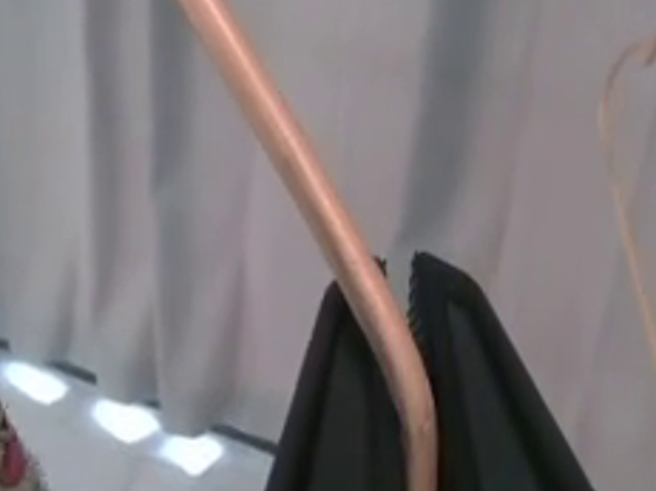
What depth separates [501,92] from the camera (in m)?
1.08

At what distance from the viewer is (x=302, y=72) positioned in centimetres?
118.5

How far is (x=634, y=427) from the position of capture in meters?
1.25

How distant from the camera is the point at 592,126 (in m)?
1.05

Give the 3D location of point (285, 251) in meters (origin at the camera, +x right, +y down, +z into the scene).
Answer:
(-0.067, 0.011, 1.426)

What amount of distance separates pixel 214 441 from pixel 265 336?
23.9cm

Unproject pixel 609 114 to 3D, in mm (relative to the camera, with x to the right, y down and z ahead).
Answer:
(309, -142, 1026)

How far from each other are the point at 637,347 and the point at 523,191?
0.844 feet

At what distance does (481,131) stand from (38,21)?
657 millimetres

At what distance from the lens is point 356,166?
1.22 meters

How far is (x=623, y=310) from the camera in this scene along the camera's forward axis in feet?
3.83

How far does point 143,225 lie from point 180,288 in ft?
0.38

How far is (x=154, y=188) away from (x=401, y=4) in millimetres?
503

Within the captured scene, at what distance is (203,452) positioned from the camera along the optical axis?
1.60 metres

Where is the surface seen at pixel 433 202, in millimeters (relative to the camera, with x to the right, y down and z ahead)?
(137, -54, 1213)

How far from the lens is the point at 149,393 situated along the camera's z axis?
1.65 metres

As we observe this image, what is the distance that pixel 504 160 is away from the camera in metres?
1.12
